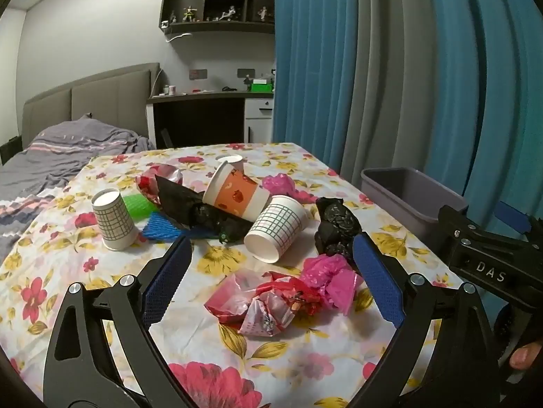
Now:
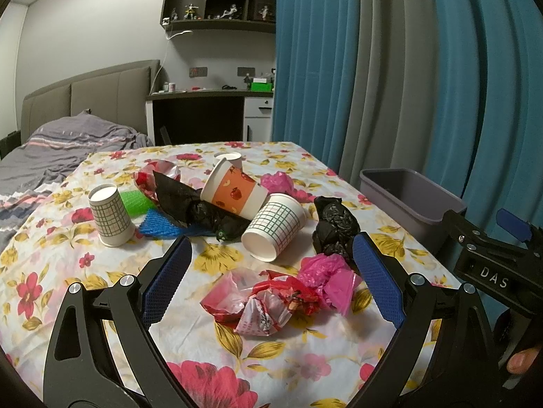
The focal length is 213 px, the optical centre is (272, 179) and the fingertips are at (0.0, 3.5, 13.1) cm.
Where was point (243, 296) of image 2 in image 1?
[247, 297]
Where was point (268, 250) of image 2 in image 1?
[271, 252]
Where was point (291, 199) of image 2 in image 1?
[293, 200]
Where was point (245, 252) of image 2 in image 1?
[248, 254]
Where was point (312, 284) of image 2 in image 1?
[315, 284]
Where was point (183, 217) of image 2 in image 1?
[185, 219]
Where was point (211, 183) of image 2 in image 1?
[213, 186]
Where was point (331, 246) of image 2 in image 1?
[333, 246]
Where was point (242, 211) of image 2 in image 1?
[244, 213]
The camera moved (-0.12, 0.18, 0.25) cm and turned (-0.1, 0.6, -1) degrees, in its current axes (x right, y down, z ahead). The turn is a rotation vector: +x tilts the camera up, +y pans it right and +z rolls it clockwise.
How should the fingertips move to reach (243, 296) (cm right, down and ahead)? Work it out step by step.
Same point in image 1: (247, 297)
Lens distortion: too large to triangulate
Estimated depth ~ 17.8 cm
Right of the camera ~ -2.7 cm
Down from the camera ~ 11.0 cm
Offset = (right, down, depth) - fingertips = (-2.7, 11.0, 17.8) - (0.0, 3.5, 13.1) = (-2.7, 7.5, 4.7) cm
Would closing now pinch that exact spot? no
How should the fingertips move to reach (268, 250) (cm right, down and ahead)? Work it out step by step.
Same point in image 1: (271, 252)
Lens distortion: small
Without the rotation = (271, 252) rotated by (0.1, -0.6, 1) degrees = (268, 252)
Disparity in y = 252 - 250 = 2 px, too small to triangulate
Estimated depth ~ 25.0 cm
Right of the camera ~ -0.4 cm
Down from the camera ~ 8.7 cm
Offset = (right, down, depth) - fingertips = (-0.4, 8.7, 25.0) - (0.0, 3.5, 13.1) = (-0.4, 5.2, 11.9) cm
Would closing now pinch that exact spot? no
